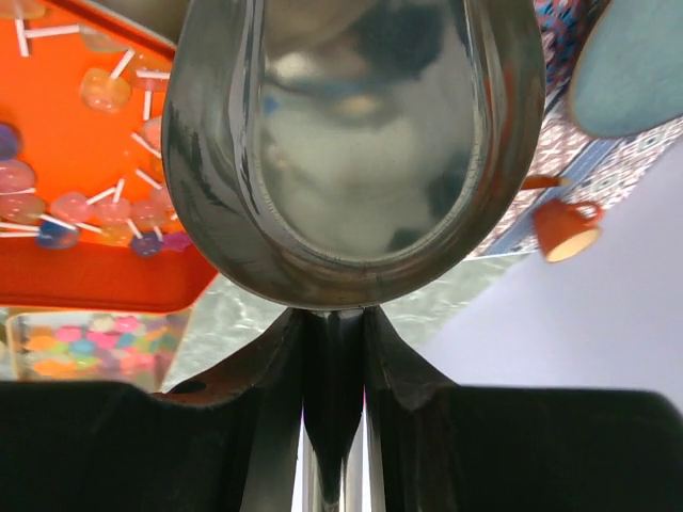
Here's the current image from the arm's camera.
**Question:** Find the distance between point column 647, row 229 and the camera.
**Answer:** Looks like 0.487 m.

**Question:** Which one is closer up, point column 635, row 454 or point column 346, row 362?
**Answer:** Point column 635, row 454.

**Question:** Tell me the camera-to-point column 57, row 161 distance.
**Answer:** 0.230 m from the camera.

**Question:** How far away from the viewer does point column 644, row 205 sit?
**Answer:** Point column 644, row 205 sits about 0.491 m away.

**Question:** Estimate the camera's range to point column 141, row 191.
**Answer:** That's 0.267 m.

